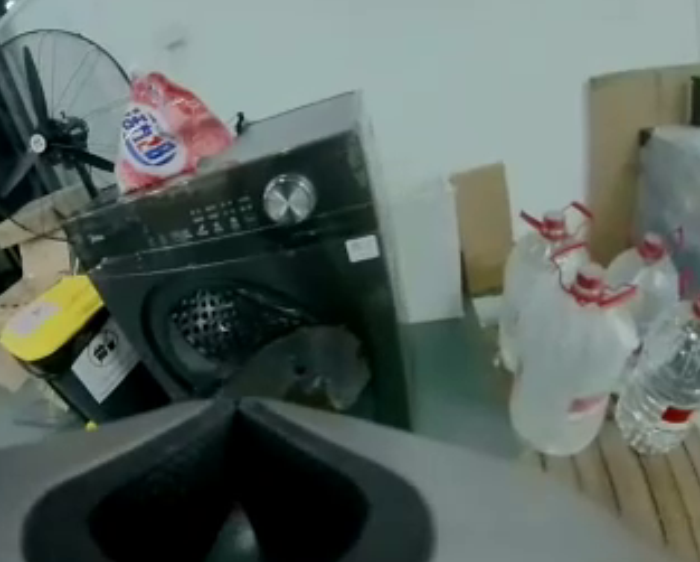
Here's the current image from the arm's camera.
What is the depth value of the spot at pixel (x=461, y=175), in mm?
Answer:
About 1181mm.
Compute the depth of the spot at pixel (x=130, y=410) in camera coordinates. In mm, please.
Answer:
About 1008mm.
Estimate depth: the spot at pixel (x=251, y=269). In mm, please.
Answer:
About 502mm.
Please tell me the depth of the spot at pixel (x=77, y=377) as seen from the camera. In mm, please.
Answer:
About 793mm.
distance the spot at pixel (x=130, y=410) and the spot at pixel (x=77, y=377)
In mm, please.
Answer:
About 278mm.
